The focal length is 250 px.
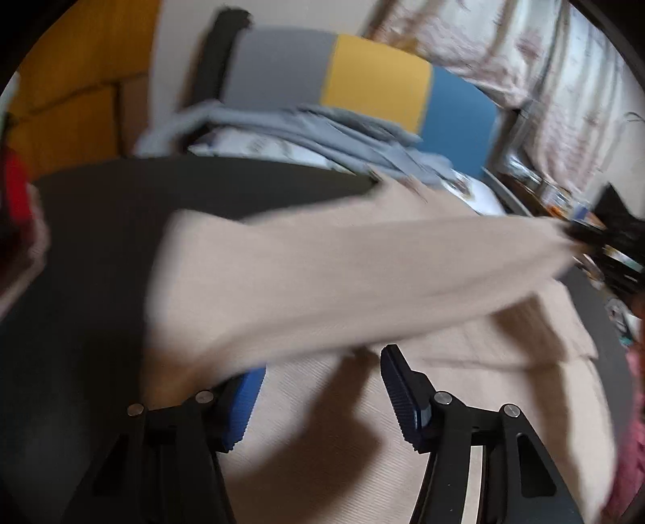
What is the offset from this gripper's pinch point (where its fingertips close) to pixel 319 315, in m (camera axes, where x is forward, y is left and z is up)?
(0.010, 0.000, 0.016)

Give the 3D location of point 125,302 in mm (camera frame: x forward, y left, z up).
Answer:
(142, 145, -16)

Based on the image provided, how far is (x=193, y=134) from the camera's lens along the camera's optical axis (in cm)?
59.8

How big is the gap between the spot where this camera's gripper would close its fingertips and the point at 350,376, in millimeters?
27

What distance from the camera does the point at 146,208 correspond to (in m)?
0.213

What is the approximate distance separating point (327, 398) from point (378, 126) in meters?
0.806

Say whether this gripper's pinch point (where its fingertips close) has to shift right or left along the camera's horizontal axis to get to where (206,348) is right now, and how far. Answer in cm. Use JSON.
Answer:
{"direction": "left", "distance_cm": 6.2}

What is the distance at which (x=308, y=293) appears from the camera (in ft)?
0.509

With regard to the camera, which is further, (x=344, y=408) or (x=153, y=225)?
(x=153, y=225)

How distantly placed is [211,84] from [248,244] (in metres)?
0.977

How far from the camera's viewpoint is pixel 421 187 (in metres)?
0.361

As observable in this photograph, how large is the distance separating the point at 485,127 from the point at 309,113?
767 millimetres

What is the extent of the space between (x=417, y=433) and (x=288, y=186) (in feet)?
0.935

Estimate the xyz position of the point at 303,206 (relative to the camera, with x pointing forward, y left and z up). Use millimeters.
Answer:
(263, 19, 81)

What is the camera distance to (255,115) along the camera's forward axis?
2.077ft

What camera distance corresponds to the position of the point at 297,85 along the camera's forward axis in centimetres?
67.3

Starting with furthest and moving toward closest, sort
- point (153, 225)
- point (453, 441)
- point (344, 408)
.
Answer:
point (153, 225) → point (344, 408) → point (453, 441)

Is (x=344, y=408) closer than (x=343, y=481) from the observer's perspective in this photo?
No

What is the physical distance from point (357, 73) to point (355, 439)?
987 mm

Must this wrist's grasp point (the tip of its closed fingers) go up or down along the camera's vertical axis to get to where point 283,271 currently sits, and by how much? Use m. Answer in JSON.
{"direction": "up", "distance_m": 0.042}

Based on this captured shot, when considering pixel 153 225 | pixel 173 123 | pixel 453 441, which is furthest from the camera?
pixel 173 123

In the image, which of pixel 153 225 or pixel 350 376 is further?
pixel 153 225

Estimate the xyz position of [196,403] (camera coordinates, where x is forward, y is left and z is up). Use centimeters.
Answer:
(7.1, 4.3, -4.3)

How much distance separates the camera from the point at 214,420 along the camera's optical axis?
68 millimetres

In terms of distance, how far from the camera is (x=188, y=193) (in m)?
0.243

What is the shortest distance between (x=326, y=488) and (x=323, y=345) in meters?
0.078

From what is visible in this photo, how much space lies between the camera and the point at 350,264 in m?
0.179
